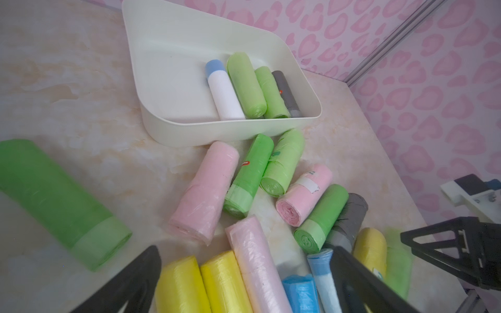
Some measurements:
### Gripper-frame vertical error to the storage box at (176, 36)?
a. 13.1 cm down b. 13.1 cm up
b

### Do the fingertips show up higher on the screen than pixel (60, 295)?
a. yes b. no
a

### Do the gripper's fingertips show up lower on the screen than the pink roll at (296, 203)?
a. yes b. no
a

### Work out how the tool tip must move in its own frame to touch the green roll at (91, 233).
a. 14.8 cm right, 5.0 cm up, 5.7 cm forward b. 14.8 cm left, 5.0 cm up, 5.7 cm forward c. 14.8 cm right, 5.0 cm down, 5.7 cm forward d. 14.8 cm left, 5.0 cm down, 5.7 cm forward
d

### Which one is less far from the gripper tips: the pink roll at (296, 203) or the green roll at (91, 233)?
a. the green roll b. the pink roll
a

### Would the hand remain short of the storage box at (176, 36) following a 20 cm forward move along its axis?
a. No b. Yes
b

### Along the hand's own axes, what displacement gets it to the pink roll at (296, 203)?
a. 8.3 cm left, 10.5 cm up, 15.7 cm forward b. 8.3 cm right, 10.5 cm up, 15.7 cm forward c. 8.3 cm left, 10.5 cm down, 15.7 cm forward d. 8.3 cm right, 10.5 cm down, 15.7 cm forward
d

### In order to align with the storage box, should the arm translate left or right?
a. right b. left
b

